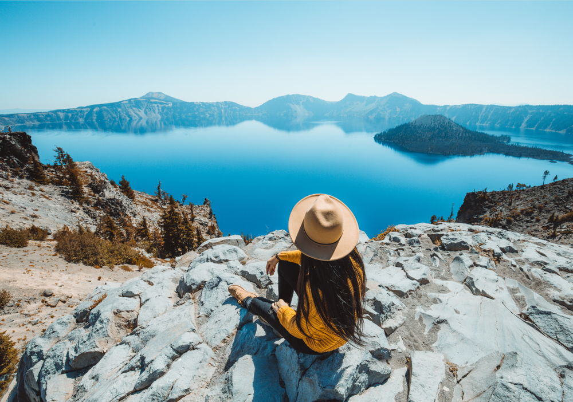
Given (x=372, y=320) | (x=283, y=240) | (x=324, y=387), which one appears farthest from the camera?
(x=283, y=240)

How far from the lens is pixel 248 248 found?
930 centimetres

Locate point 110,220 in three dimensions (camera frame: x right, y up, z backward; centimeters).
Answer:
(-2208, -249, -2803)

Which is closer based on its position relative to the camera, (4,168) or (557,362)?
(557,362)

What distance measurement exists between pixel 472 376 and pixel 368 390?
58.9 inches

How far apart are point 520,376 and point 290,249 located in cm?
617

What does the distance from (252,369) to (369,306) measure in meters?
2.51

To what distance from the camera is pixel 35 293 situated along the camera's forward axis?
36.4 ft

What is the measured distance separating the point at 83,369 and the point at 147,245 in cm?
2654

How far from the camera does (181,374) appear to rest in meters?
3.51

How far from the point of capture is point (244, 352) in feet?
12.7

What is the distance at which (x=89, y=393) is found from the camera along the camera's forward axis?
154 inches

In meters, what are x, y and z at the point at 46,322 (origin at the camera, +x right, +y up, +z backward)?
(-10.74, -5.41, -9.96)

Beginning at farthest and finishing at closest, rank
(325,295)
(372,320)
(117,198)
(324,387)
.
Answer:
(117,198), (372,320), (324,387), (325,295)

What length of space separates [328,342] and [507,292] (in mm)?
5001

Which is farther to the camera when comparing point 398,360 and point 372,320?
point 372,320

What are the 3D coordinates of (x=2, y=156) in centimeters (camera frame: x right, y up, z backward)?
(-4103, 642, -3222)

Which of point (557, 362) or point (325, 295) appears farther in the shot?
point (557, 362)

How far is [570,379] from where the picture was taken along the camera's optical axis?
9.76 ft

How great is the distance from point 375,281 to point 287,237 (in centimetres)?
489

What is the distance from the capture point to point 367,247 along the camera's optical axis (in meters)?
8.24

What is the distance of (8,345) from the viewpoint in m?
8.08

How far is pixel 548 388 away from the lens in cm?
282
